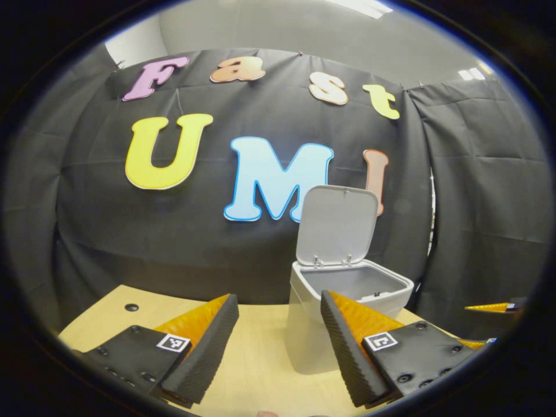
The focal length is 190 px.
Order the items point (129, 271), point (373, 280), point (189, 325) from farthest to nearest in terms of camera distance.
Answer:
point (129, 271), point (373, 280), point (189, 325)

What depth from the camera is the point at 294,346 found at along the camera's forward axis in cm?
30.9

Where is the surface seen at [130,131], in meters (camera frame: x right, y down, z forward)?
(-0.574, -0.350, 0.486)

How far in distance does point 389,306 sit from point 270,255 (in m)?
0.46

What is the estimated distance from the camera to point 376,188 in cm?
73.9

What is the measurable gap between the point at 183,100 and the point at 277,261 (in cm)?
79.5

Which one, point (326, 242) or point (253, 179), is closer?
point (326, 242)

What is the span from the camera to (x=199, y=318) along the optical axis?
3.60 inches

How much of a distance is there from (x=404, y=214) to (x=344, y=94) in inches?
28.82

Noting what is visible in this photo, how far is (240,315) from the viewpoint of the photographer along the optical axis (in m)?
0.53

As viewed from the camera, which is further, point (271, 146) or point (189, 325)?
point (271, 146)

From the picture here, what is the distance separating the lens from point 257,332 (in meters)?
0.44

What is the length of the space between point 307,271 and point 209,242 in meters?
0.36

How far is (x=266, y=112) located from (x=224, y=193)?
0.39 meters

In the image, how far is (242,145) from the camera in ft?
1.97

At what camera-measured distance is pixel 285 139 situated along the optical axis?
65.6cm

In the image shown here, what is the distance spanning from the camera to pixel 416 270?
726 millimetres

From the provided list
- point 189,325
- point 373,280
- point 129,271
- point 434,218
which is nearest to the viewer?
point 189,325

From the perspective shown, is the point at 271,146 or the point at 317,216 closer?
the point at 317,216

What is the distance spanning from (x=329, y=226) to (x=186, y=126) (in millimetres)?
603

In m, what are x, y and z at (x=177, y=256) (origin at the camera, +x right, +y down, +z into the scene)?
(-0.359, 0.194, 0.572)

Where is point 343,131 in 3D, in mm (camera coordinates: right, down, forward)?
(284, -385, 711)

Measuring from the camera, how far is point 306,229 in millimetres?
424
